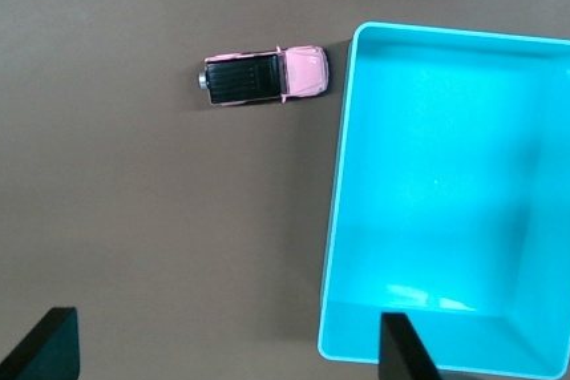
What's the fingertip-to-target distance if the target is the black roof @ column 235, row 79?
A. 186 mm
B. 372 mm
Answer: B. 372 mm
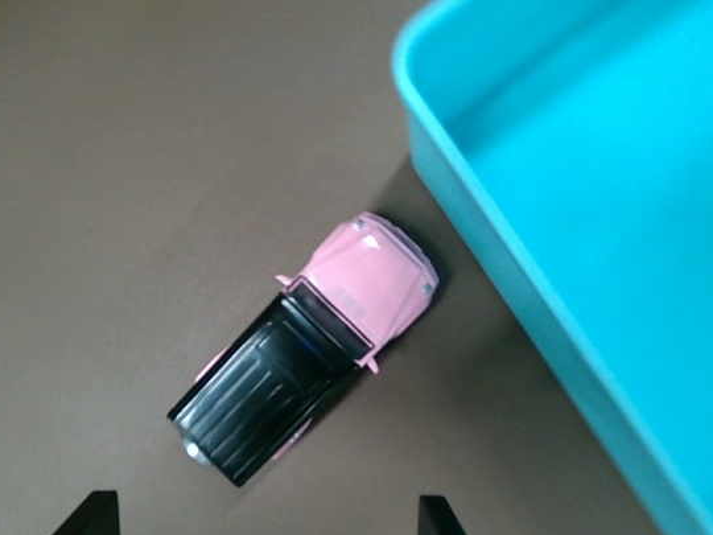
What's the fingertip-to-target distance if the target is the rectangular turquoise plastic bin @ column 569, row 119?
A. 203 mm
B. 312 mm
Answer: A. 203 mm
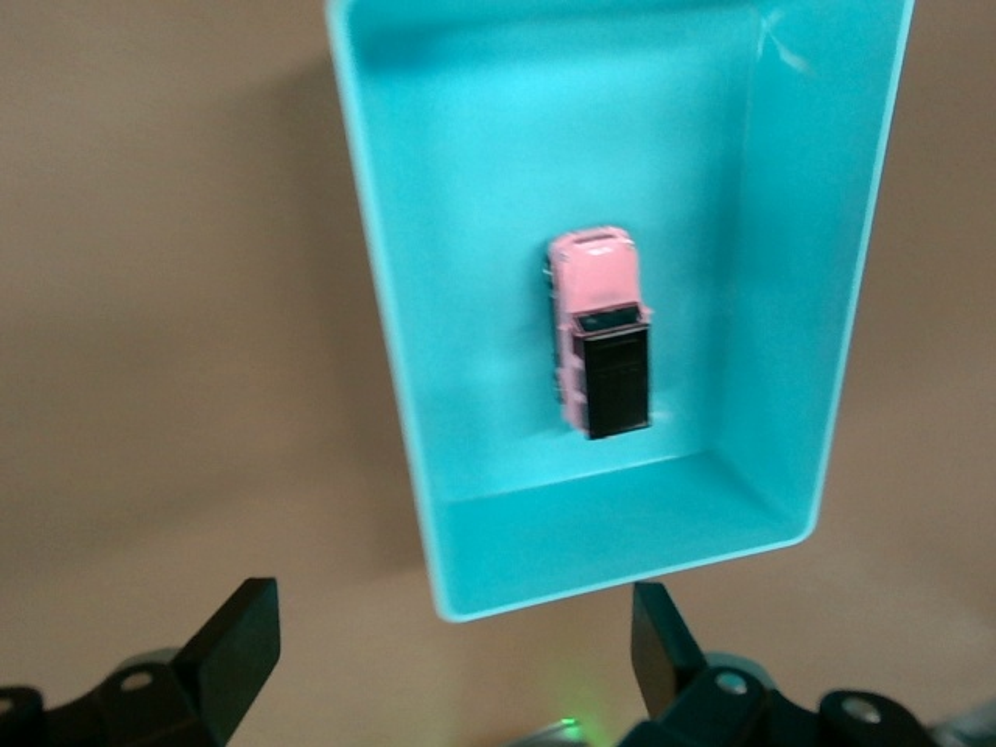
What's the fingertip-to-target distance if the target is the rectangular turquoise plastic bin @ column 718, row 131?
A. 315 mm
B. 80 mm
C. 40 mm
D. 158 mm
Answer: A. 315 mm
